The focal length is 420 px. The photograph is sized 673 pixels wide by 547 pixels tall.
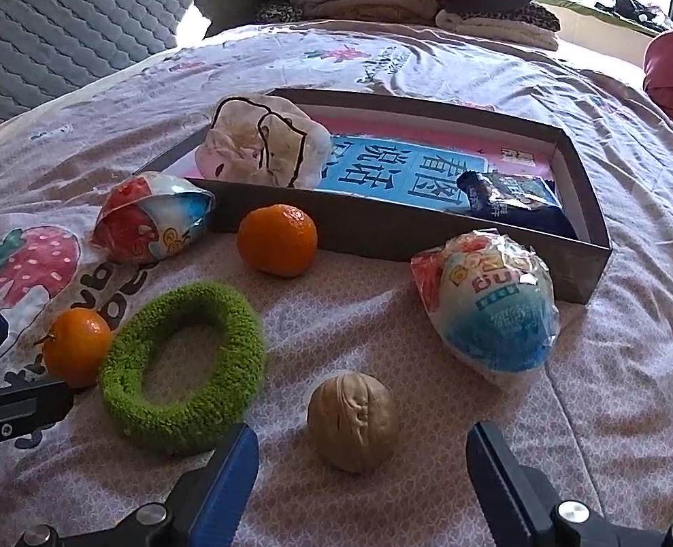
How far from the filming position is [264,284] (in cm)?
20.9

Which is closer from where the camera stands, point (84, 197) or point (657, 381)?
point (657, 381)

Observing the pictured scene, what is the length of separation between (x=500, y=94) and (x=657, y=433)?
50.5 centimetres

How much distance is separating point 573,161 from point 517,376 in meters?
0.25

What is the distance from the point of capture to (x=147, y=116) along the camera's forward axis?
455 mm

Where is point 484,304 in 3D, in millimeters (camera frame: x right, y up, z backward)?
(52, -10, -141)

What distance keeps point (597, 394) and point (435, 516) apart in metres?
0.09

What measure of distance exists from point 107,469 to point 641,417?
0.22m

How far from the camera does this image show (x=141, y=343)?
16.8 cm

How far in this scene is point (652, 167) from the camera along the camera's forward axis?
0.37 meters

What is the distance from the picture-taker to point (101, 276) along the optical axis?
220 millimetres

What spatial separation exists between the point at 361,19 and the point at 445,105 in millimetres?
1025

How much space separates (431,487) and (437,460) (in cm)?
1.1

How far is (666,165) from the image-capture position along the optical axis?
0.39 meters

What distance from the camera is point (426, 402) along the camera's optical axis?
15.6cm

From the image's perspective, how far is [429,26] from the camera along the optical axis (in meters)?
1.14

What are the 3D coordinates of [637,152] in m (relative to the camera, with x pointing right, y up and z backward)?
(0.353, 0.157, -0.390)

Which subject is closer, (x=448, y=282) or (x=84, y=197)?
(x=448, y=282)

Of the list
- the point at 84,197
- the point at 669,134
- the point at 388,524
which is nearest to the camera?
the point at 388,524

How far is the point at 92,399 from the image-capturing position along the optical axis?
161 mm

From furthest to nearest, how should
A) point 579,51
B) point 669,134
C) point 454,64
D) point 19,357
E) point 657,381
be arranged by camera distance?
point 579,51, point 454,64, point 669,134, point 19,357, point 657,381

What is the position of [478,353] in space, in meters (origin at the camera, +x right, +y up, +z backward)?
(0.051, -0.028, -0.141)

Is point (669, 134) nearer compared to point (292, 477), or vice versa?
point (292, 477)
